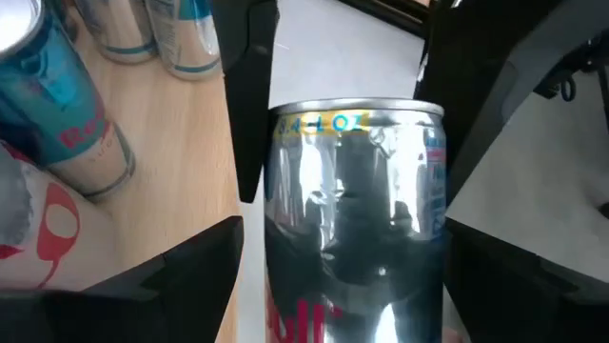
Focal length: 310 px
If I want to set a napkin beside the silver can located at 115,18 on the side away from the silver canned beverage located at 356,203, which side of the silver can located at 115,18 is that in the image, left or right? Left
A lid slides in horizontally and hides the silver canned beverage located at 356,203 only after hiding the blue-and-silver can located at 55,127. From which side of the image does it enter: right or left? Left
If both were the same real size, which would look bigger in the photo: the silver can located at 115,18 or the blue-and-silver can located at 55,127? The blue-and-silver can
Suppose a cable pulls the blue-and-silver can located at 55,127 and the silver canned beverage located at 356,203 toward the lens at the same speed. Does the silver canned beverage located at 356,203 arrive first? Yes
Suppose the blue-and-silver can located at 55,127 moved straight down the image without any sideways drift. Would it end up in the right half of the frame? No
